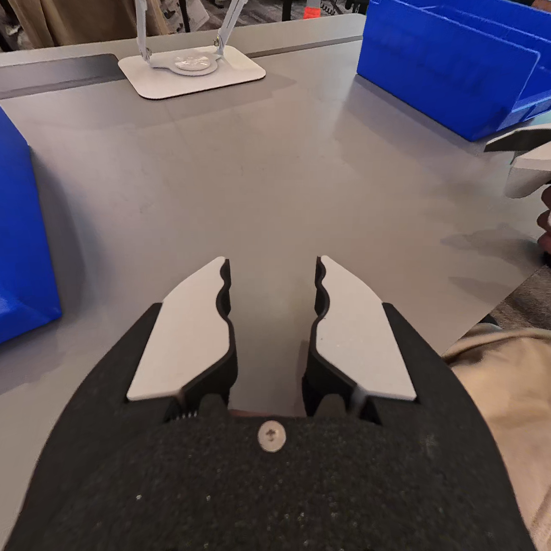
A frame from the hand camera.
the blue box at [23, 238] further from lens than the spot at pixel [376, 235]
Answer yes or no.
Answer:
no
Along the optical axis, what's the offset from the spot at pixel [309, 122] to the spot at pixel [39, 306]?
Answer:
-20.0cm
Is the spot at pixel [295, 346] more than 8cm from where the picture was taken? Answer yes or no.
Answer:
yes
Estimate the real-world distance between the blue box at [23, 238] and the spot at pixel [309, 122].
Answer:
36.0cm
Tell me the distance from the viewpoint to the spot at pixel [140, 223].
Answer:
23.1cm
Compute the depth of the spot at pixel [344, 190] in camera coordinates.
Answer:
27.5cm
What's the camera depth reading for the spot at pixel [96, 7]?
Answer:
112.4cm
